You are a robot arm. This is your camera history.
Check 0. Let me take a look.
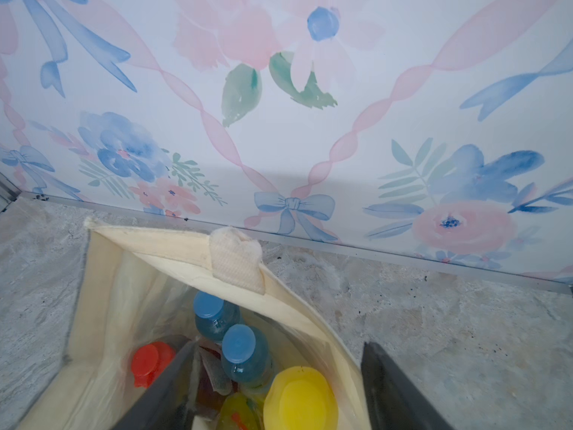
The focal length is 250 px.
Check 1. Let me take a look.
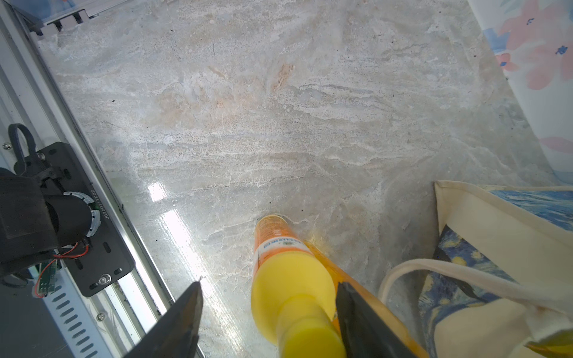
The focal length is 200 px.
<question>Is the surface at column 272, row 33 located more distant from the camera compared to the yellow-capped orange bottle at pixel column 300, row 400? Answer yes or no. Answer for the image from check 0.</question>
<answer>yes</answer>
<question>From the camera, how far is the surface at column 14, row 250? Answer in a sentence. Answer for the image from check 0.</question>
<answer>Along the camera's viewing axis, the surface at column 14, row 250 is 49.6 cm out.</answer>
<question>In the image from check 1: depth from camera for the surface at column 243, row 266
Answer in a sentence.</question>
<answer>The camera is separated from the surface at column 243, row 266 by 31.2 cm.</answer>
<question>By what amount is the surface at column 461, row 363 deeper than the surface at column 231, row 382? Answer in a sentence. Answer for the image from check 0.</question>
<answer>Taking the surface at column 231, row 382 as the reference, the surface at column 461, row 363 is farther away by 9.2 cm.</answer>
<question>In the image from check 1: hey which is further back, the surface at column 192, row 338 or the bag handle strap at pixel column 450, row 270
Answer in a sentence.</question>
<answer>Checking the surface at column 192, row 338 against the bag handle strap at pixel column 450, row 270, the farther from the camera turns out to be the bag handle strap at pixel column 450, row 270.</answer>
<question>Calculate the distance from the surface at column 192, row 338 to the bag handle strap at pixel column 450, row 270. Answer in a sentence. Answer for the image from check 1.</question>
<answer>The actual distance between the surface at column 192, row 338 and the bag handle strap at pixel column 450, row 270 is close to 26.4 cm.</answer>
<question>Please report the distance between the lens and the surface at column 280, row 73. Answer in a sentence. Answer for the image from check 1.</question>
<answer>The surface at column 280, row 73 lies at roughly 33.6 cm from the camera.</answer>
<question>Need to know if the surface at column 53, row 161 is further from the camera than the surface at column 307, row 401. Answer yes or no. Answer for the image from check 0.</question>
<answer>yes</answer>
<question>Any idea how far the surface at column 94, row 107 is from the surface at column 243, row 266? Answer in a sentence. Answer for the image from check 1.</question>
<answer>The distance from the surface at column 94, row 107 to the surface at column 243, row 266 is 31.4 cm.</answer>
